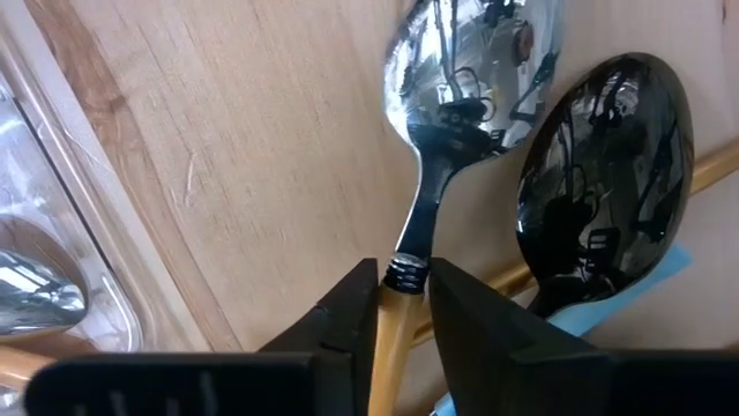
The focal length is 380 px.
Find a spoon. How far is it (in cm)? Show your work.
Location: (604, 190)
Endpoints: (587, 302), (625, 54)
Apparent size = √((625 - 587)² + (302 - 54)²) = 251 px
Real size ≈ 6.7 cm
Depth = focal length · real size / apparent size = 380 · 6.7 / 251 = 10.1 cm
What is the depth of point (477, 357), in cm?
6.9
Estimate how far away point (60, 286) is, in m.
0.134
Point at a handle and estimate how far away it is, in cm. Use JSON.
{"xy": [21, 363], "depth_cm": 13.6}
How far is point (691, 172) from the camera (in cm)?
9.6
